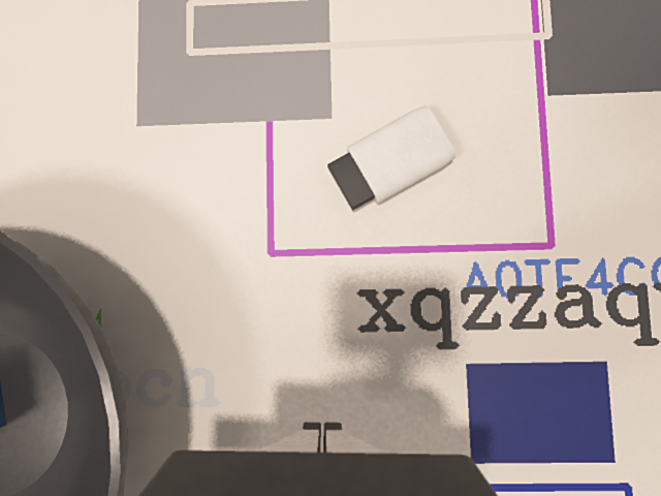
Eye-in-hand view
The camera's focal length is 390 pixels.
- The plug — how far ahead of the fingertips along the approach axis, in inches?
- approx. 1.2 inches
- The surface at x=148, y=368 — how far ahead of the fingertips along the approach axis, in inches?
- approx. 1.6 inches
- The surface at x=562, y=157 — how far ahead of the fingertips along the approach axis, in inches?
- approx. 1.5 inches
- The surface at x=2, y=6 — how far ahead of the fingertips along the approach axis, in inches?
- approx. 2.2 inches
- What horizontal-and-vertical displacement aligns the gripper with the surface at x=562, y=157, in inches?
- right: 4.3 inches, up: 4.3 inches
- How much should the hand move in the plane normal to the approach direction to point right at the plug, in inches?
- right: 1.2 inches, up: 4.2 inches
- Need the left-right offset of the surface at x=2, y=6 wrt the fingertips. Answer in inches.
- left: 6.3 inches
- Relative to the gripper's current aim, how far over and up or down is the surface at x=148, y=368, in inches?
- left: 3.1 inches, up: 0.5 inches
